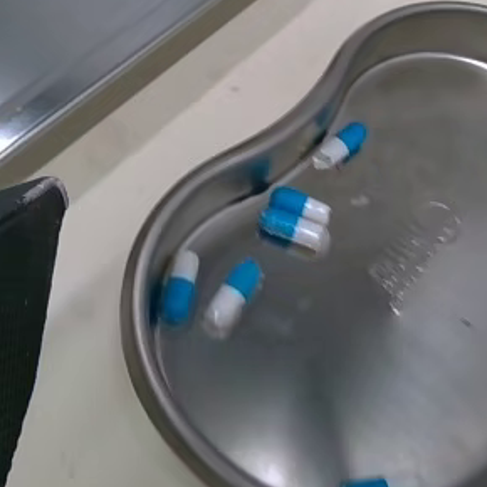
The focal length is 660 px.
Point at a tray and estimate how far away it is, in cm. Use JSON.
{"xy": [393, 353], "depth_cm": 18.0}
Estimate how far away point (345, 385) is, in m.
0.174
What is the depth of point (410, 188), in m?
0.208
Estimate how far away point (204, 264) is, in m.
0.186
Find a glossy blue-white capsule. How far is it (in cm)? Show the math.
Location: (239, 286)
Edge pixels: (210, 332), (254, 263)
Apparent size = √((254 − 210)² + (332 − 263)²) = 82 px
Real size ≈ 2.3 cm
Distance from the camera = focal length × real size ÷ apparent size = 660 × 2.3 ÷ 82 = 18.5 cm
